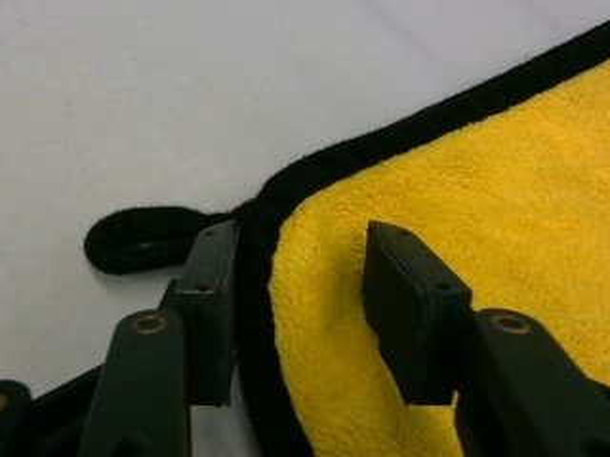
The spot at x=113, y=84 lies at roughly 5.3 inches from the camera.
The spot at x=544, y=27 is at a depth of 7.3 inches.
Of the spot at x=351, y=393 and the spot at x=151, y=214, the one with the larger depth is the spot at x=151, y=214.
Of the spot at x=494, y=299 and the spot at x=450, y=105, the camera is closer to the spot at x=494, y=299.
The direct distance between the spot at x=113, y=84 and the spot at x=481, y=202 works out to 4.7 inches.
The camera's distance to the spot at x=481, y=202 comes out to 4.3 inches.
